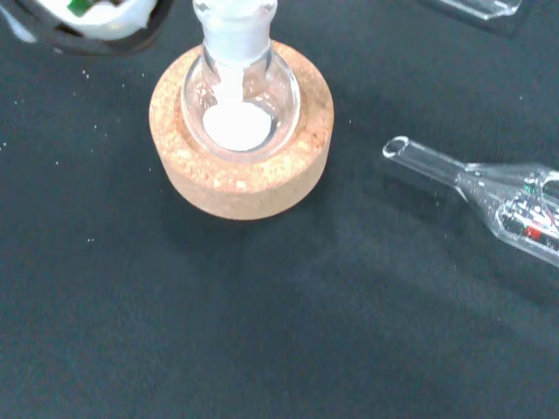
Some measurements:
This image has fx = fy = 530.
Taking 9 centimeters as the threshold, is the round-bottom flask at (240, 95) beyond it from the camera? Yes or no?
Answer:
yes
What distance is the surface at (450, 263) from the camera at in centimetres?
Answer:
23.6 centimeters
distance the surface at (379, 48) and the round-bottom flask at (240, 95)
I need it in centimetres.
Answer:
11.1 centimeters
